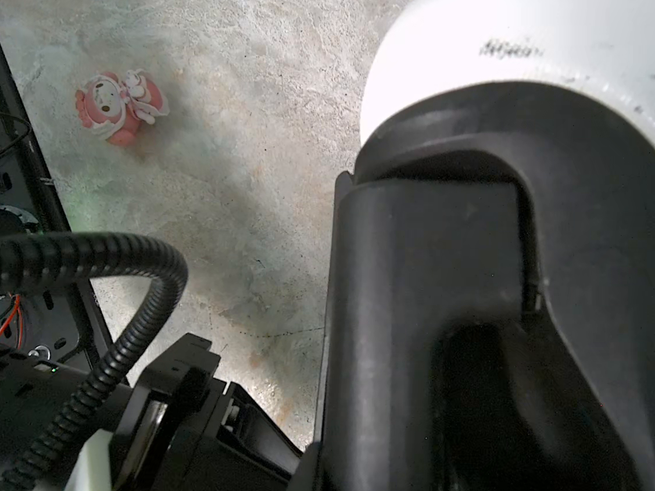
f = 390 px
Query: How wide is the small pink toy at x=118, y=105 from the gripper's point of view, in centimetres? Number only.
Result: 6.0
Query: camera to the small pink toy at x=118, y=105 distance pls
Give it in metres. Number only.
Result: 0.306
